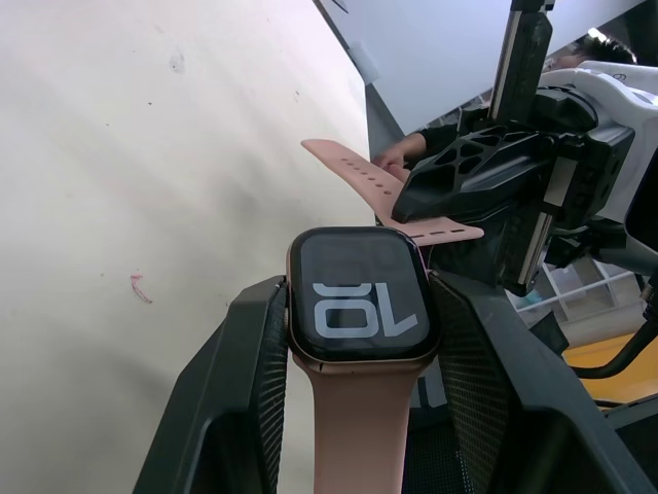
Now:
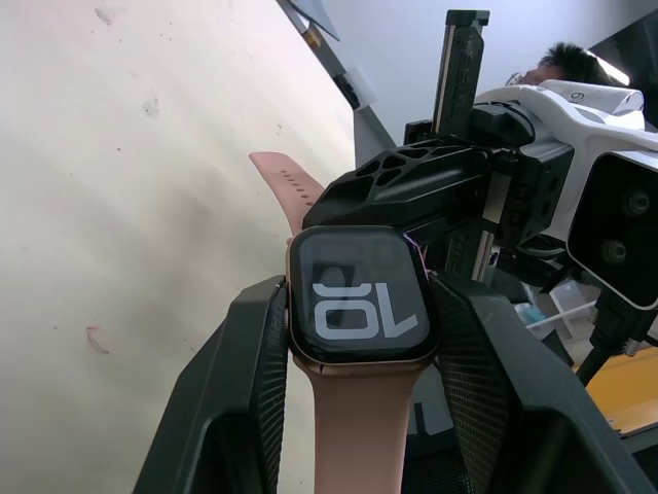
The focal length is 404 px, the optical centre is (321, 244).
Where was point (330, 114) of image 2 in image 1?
[344, 85]
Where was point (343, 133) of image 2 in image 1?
[356, 105]
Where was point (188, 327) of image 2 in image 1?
hidden
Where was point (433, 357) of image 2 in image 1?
on the gripper
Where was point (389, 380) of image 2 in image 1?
on the gripper
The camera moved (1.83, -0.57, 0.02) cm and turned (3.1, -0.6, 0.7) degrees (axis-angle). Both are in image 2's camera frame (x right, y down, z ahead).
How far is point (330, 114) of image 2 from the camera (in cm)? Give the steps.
In image 1: (344, 85)
Lens distortion: small
Corrected for the turn = (344, 85) rotated by (-3.1, 0.6, -0.7) degrees = (346, 109)
Shift in x = 346 − 330 = 16 px
Pixels from centre = 346 − 321 = 25 px
Depth = (focal length × move right − pixels from centre × move ahead) ÷ shift = (404 × 1.83 − 25 × 0.02) ÷ 16 = (739.32 − 0.5) ÷ 16 = 738.82 ÷ 16 = 46.2 cm
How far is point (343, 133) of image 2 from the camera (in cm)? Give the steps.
In image 1: (356, 105)
Lens distortion: small
Corrected for the turn = (356, 105) rotated by (-3.1, 0.6, -0.7) degrees = (358, 128)
Shift in x = 358 − 343 = 15 px
Pixels from centre = 358 − 321 = 37 px
Depth = (focal length × move right − pixels from centre × move ahead) ÷ shift = (404 × 1.83 − 37 × 0.02) ÷ 15 = (739.32 − 0.74) ÷ 15 = 738.58 ÷ 15 = 49.2 cm
